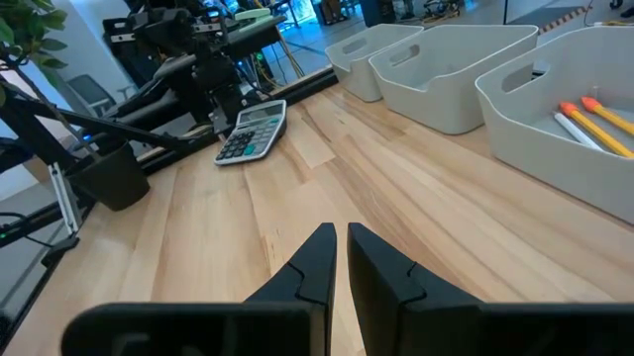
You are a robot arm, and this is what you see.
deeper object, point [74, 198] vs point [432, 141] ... Point [74, 198].
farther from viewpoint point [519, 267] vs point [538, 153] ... Point [538, 153].
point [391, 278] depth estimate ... 6.9 centimeters.
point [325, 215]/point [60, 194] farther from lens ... Point [60, 194].
